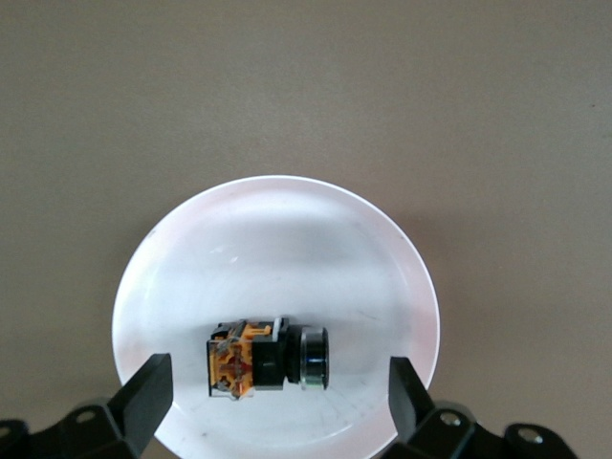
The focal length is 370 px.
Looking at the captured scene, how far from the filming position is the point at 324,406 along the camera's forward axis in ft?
0.768

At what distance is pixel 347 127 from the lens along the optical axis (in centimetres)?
21.4

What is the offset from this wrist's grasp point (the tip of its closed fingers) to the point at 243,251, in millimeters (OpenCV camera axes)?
(-28, -47, 56)

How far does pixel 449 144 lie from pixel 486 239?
62mm

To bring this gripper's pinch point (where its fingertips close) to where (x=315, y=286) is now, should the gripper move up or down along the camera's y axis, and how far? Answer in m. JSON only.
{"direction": "up", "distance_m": 0.026}

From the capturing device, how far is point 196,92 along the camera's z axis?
0.680 ft

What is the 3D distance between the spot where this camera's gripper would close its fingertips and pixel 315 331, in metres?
0.050

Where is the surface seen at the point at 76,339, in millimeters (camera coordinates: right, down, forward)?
(-141, 66, 222)

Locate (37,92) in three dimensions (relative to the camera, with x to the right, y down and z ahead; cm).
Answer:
(-15.0, -7.7, 20.3)

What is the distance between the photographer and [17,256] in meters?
0.215

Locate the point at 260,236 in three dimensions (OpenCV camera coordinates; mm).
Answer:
(-28, 3, 218)

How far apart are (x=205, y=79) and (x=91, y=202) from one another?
0.096 metres

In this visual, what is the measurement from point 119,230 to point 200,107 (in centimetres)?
8.6

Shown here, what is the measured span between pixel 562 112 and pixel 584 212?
0.063 m

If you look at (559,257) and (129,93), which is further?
(559,257)

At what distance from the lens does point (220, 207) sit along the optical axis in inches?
8.25

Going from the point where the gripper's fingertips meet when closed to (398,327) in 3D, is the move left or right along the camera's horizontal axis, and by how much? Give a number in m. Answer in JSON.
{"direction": "right", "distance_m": 0.066}

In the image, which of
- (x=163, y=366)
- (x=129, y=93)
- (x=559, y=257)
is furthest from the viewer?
(x=559, y=257)

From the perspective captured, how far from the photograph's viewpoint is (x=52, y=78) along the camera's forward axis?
0.203 m

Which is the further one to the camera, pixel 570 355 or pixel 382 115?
pixel 570 355

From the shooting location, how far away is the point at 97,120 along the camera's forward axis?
207 millimetres

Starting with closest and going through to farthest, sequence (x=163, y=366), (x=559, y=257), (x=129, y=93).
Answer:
1. (x=163, y=366)
2. (x=129, y=93)
3. (x=559, y=257)

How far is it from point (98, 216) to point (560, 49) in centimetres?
28.5

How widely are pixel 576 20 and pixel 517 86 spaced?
0.157ft

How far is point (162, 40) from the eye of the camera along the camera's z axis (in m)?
0.203

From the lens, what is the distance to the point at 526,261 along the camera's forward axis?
0.749 ft
